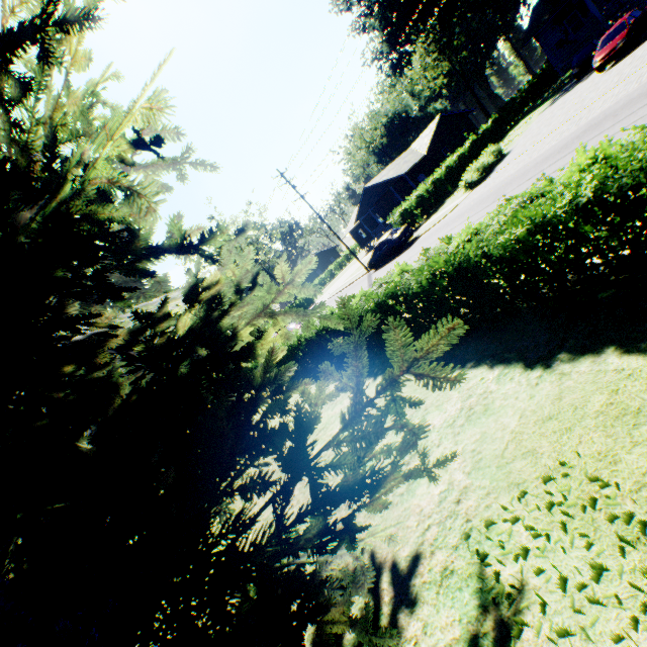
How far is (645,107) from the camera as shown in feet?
31.4

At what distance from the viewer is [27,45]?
2.26 metres

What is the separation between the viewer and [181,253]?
2.82m

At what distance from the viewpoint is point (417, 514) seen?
4188mm

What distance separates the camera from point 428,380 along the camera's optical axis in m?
1.98

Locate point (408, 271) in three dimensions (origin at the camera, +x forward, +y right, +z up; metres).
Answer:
(7.25, 1.91, 1.17)

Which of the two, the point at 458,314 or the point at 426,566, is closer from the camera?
the point at 426,566

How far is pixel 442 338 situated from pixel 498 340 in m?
4.56

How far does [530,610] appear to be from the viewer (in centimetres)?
261

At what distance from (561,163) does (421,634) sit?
14207 mm

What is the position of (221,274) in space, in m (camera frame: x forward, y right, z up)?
(4.19, -1.32, 0.63)

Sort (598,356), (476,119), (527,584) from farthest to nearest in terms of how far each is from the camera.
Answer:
(476,119), (598,356), (527,584)

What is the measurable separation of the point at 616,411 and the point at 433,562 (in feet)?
8.16

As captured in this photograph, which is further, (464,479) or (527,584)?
(464,479)

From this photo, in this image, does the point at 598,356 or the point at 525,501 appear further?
the point at 598,356

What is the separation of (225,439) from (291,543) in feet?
2.60

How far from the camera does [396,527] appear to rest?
426cm

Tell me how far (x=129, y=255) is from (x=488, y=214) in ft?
18.9

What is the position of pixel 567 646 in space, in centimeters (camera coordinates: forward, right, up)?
(230, 173, -230)

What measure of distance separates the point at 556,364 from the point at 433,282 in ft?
8.71

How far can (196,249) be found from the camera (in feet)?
9.29

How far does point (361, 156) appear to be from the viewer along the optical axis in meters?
67.8

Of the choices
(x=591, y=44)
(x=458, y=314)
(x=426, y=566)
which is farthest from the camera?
(x=591, y=44)
